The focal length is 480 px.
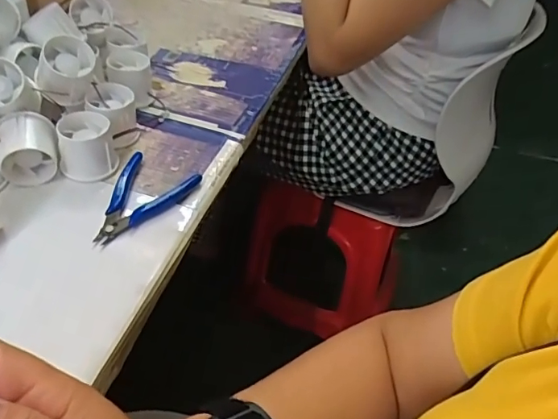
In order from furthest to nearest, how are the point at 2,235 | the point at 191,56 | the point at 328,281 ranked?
the point at 328,281, the point at 191,56, the point at 2,235

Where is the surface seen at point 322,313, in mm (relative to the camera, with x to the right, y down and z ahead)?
(97, 233, 1096)

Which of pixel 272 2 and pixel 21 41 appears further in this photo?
pixel 272 2

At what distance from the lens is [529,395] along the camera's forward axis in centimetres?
21.6

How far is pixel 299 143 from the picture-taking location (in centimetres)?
82.0

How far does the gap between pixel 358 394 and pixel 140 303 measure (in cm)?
18.6

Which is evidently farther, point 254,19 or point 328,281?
point 328,281

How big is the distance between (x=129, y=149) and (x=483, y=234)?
4.299ft

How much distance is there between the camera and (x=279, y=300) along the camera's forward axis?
107.8 cm

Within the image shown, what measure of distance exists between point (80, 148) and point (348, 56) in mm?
371

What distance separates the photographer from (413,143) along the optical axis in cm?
80.3

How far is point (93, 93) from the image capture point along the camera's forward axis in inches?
20.20

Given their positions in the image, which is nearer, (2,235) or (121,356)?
(121,356)

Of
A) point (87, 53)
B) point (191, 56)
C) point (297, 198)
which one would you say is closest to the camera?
point (87, 53)

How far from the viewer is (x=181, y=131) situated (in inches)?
21.89

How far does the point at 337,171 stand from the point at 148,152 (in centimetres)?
38.7

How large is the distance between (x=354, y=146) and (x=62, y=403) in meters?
0.68

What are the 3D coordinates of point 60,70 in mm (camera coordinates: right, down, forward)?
(-224, -143, 482)

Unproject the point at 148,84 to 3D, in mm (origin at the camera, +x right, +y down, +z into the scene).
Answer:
(-162, -155, 589)

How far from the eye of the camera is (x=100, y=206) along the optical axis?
0.46 m

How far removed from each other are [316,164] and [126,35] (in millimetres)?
364

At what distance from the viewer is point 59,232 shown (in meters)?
0.43

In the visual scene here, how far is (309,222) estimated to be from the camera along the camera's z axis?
0.97 metres
